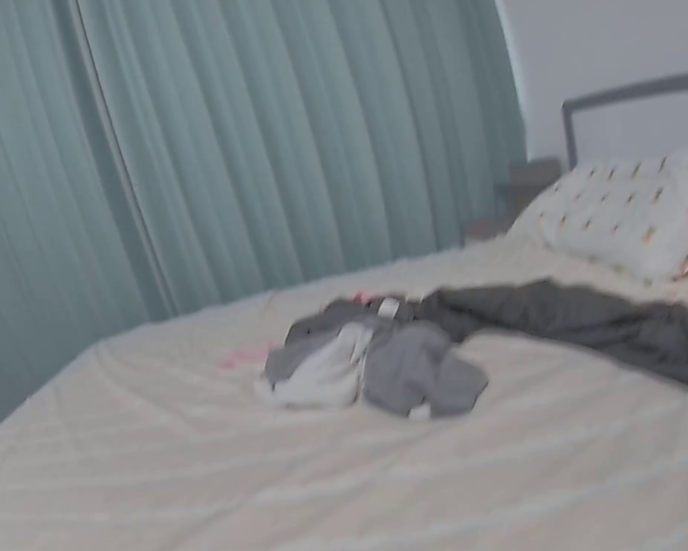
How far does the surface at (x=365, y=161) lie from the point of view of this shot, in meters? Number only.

1.633

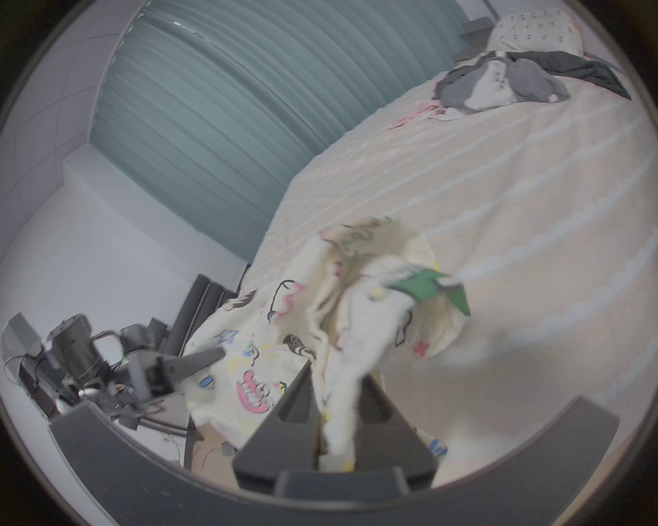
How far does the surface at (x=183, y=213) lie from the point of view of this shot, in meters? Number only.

1.619

